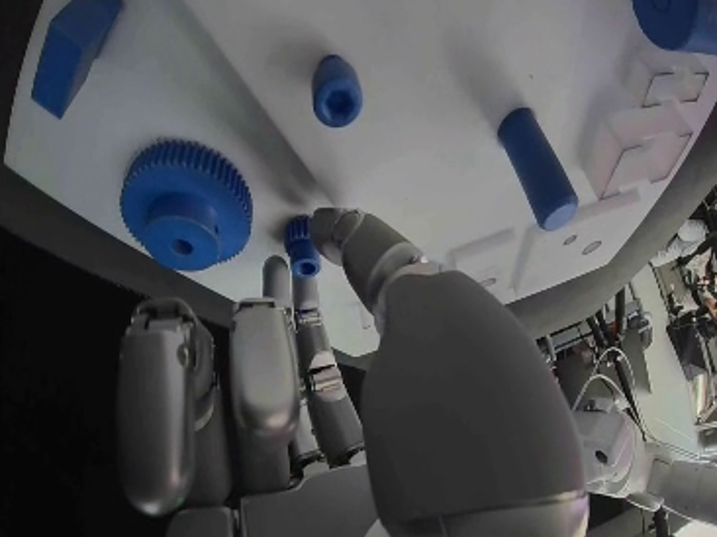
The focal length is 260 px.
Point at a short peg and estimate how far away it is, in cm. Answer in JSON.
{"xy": [335, 87], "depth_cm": 5.5}
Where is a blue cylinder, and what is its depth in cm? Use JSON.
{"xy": [539, 165], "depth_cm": 7.4}
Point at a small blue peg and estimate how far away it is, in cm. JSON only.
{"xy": [304, 251], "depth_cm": 12.8}
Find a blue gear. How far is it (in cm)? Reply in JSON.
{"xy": [185, 200], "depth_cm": 8.3}
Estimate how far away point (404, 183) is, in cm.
10.8
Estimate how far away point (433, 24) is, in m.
0.055
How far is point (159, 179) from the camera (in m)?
0.074
